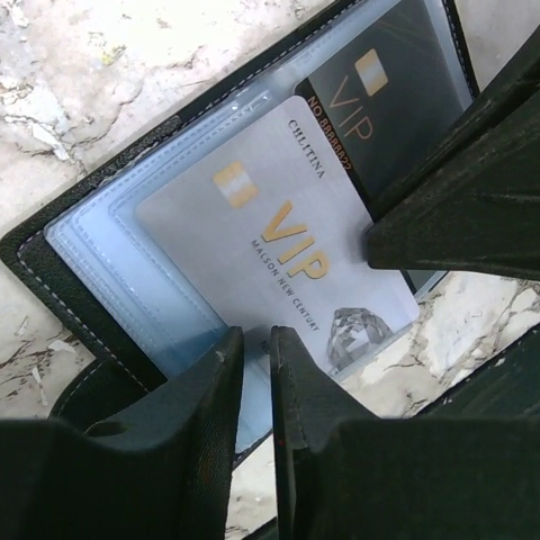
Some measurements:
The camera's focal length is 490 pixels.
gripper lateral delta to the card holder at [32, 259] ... 5.5 centimeters left
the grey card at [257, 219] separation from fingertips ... 3.6 centimeters
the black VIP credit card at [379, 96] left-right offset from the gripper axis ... 3.8 centimeters right
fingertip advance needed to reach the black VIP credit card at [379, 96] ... 5.7 centimeters
